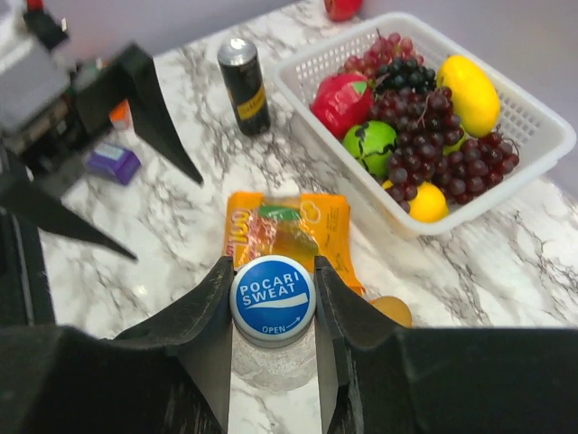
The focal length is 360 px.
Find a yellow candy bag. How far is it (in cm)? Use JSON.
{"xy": [305, 226], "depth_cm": 41.9}
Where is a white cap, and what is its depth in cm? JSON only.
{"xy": [272, 298], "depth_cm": 12.1}
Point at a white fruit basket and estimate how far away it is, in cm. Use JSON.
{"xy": [545, 136], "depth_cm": 45.1}
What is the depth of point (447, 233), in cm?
48.7
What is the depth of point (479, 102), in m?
0.466
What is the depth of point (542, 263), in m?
0.457
